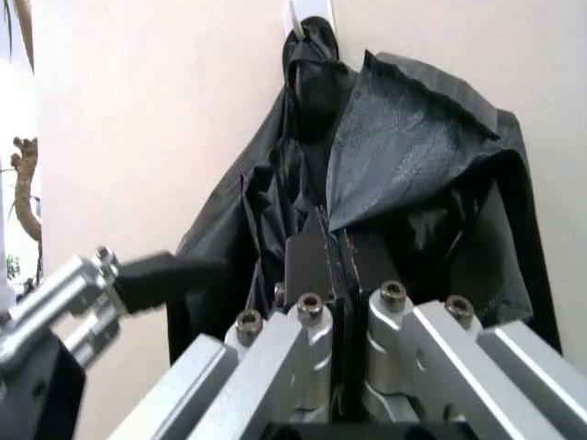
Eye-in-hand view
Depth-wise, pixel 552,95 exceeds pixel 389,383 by 12.4 cm.
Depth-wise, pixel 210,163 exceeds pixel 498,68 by 13.1 cm.
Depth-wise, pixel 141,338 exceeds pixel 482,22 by 18.1 cm.
